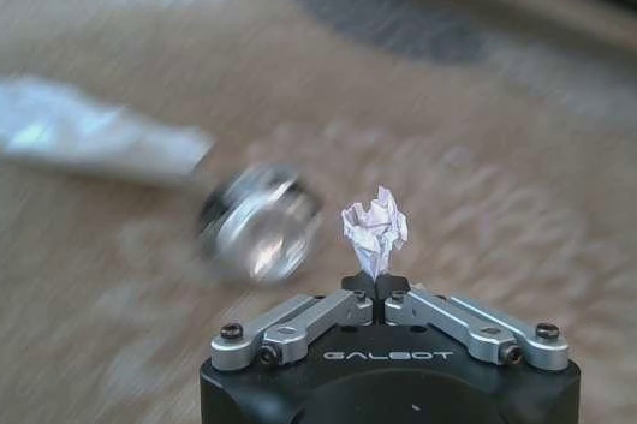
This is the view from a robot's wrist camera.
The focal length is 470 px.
- The crushed silvery can seen at column 260, row 221 less wide than 20cm? Reply YES or NO.
- YES
